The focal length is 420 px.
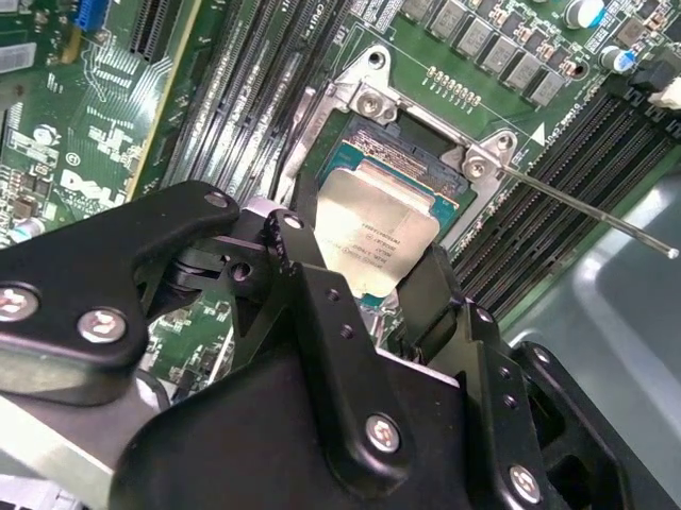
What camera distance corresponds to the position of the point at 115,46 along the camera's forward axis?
0.142 m

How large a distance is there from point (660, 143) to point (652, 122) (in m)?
0.010

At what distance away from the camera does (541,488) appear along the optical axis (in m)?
0.068

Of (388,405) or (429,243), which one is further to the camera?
(429,243)

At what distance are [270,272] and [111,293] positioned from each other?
0.047 metres

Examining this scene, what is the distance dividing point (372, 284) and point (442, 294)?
0.110 ft

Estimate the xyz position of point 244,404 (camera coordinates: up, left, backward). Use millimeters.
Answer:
(-23, 14, -63)

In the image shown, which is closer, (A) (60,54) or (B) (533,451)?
(B) (533,451)

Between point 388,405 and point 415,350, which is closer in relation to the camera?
point 388,405

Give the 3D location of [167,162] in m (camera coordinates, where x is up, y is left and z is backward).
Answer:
(0.034, 0.063, -0.155)

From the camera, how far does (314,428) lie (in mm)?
65

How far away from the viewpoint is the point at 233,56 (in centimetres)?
14.1

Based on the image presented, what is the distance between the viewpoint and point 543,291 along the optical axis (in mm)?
191

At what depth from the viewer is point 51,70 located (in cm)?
14.6

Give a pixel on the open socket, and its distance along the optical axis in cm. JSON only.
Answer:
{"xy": [414, 143], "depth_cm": 15.6}

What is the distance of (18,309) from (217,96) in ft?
0.367

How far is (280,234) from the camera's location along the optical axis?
10.7 cm

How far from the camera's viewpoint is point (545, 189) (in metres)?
0.152
